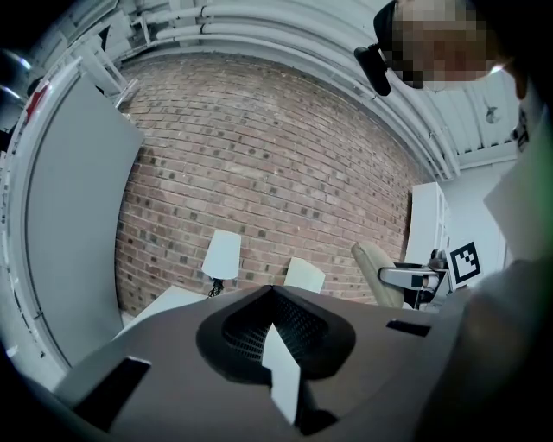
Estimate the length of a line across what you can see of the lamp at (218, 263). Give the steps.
Actual size ≈ 14.6 cm
Edges: (203, 262), (239, 265)
Size in pixels = √((239 − 203)² + (265 − 262)²) = 36 px
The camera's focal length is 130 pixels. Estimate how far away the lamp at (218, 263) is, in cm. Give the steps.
Distance from the camera = focal length × actual size / size in pixels = 130 × 14.6 / 36 = 52.7 cm
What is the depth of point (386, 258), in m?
0.201
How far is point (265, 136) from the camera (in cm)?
69.0
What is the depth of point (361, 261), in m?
0.226
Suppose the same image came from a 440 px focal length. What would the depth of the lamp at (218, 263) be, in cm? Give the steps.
Distance from the camera = focal length × actual size / size in pixels = 440 × 14.6 / 36 = 178.4 cm
